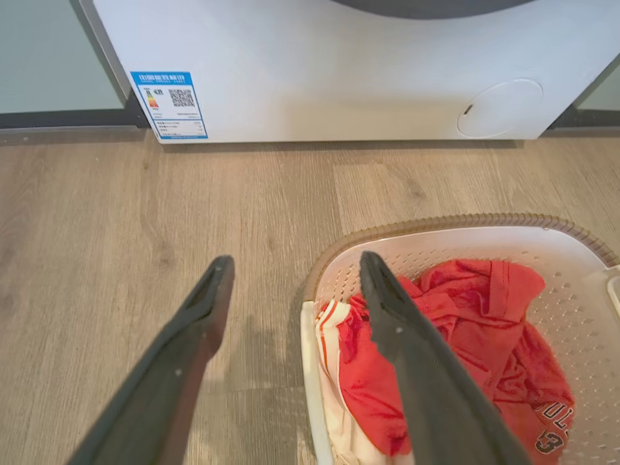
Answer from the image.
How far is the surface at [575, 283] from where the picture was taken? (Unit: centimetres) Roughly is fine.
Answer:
About 31 cm from the camera.
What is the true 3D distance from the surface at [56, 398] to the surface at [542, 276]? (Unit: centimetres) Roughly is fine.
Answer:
That's roughly 54 cm.
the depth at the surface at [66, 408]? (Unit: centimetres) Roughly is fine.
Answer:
It's about 33 cm away.
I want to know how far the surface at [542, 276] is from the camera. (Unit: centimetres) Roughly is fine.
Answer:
Around 33 cm.
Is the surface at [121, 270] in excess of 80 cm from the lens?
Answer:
No.
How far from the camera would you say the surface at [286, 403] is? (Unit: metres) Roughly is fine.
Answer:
0.35 m, roughly.
